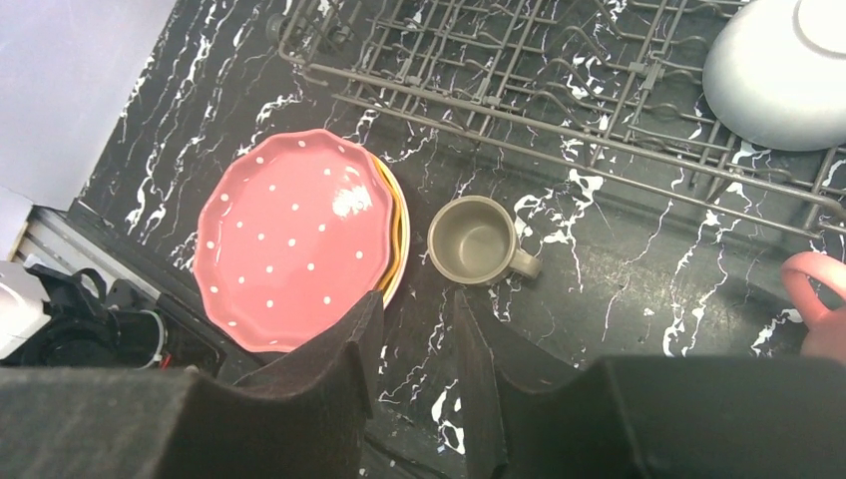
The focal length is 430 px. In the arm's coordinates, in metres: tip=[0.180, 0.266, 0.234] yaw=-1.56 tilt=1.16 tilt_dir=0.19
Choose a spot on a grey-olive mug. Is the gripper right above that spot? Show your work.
Grey-olive mug: at (477, 253)
Spot straight below the gripper: (515, 329)
Offset right in the image ~ -0.026 m
Offset up in the image ~ 0.062 m
Image right, in the arm's axes = (cos(yaw), sin(yaw)) = (cos(-1.56), sin(-1.56)) = (0.011, -1.000)
Image up, in the arm's axes = (-sin(yaw), cos(yaw)) = (1.000, 0.011)
Move = offset right * image right + offset up * image up = -0.026 * (0.011, -1.000) + 0.062 * (1.000, 0.011) = (0.062, 0.027) m
Target = tip + move = (0.180, 0.266) + (0.062, 0.027) = (0.242, 0.293) m
Length of the move = sqrt(0.062**2 + 0.027**2) = 0.068 m
Lined up (within 0.02 m)? 0.068 >= 0.02, so no
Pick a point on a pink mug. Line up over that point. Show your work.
Pink mug: at (815, 264)
Spot straight below the gripper: (515, 329)
Offset right in the image ~ 0.169 m
Offset up in the image ~ 0.023 m
Image right, in the arm's axes = (cos(yaw), sin(yaw)) = (cos(-1.56), sin(-1.56)) = (0.011, -1.000)
Image up, in the arm's axes = (-sin(yaw), cos(yaw)) = (1.000, 0.011)
Move = offset right * image right + offset up * image up = 0.169 * (0.011, -1.000) + 0.023 * (1.000, 0.011) = (0.025, -0.169) m
Target = tip + move = (0.180, 0.266) + (0.025, -0.169) = (0.205, 0.097) m
Length of the move = sqrt(0.025**2 + (-0.169)**2) = 0.171 m
Already lined up (within 0.02 m)? 0.171 >= 0.02, so no
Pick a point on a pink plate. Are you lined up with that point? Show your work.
Pink plate: at (291, 256)
Spot straight below the gripper: (515, 329)
Offset right in the image ~ -0.181 m
Offset up in the image ~ 0.065 m
Image right, in the arm's axes = (cos(yaw), sin(yaw)) = (cos(-1.56), sin(-1.56)) = (0.011, -1.000)
Image up, in the arm's axes = (-sin(yaw), cos(yaw)) = (1.000, 0.011)
Move = offset right * image right + offset up * image up = -0.181 * (0.011, -1.000) + 0.065 * (1.000, 0.011) = (0.063, 0.182) m
Target = tip + move = (0.180, 0.266) + (0.063, 0.182) = (0.243, 0.448) m
Length of the move = sqrt(0.063**2 + 0.182**2) = 0.193 m
Lined up (within 0.02 m)? 0.193 >= 0.02, so no
